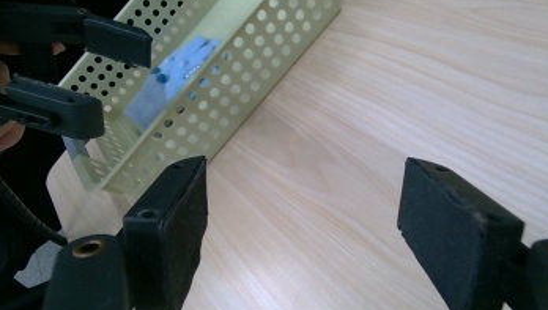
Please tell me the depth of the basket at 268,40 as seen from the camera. Approximately 30.4 centimeters.
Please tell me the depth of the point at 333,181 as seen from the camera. Approximately 26.9 centimeters.
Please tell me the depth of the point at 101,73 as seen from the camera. Approximately 42.4 centimeters.
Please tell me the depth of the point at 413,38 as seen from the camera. Approximately 28.7 centimeters.
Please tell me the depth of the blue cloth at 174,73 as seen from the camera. Approximately 40.1 centimeters.
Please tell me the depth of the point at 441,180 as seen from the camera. Approximately 8.4 centimeters.
